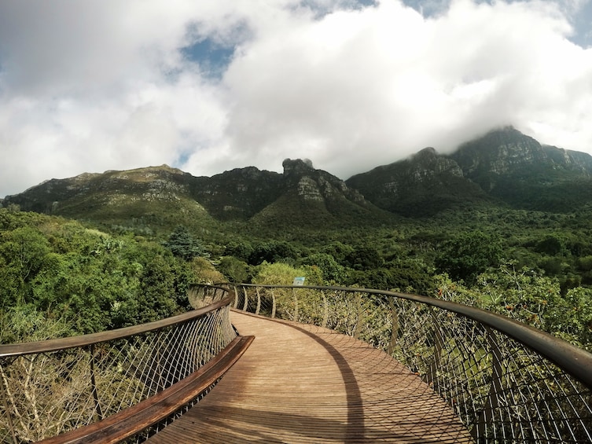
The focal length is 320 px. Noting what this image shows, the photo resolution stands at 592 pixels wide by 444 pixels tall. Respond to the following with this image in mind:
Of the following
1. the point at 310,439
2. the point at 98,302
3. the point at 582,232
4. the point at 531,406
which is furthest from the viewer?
the point at 582,232

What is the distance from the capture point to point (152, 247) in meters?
42.3

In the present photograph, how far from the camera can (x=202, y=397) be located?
3.56 meters

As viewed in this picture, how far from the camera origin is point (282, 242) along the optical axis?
6131cm

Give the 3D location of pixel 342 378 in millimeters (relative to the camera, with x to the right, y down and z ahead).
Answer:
(518, 1746, 3594)

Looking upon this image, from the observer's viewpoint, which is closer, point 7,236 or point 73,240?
point 7,236

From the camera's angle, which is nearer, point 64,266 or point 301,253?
point 64,266

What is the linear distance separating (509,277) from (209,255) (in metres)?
56.9

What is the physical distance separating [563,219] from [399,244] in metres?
35.2

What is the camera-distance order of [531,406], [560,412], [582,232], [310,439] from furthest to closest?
[582,232] → [310,439] → [531,406] → [560,412]

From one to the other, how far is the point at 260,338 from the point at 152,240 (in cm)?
6248

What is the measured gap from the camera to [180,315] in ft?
11.2

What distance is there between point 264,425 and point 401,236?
81.3m

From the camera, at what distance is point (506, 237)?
63.0 m

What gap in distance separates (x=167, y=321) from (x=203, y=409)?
0.87 m

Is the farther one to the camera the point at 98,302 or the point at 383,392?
the point at 98,302

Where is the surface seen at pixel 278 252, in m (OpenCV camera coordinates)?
(-3.15, 5.58, 58.62)

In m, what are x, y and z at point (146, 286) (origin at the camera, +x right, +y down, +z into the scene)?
(-11.83, 5.10, 25.50)

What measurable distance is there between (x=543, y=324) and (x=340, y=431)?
24.1ft

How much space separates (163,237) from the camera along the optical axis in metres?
68.9

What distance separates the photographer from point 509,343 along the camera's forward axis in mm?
1826

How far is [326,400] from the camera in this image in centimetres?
302

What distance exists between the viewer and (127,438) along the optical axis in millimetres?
2334
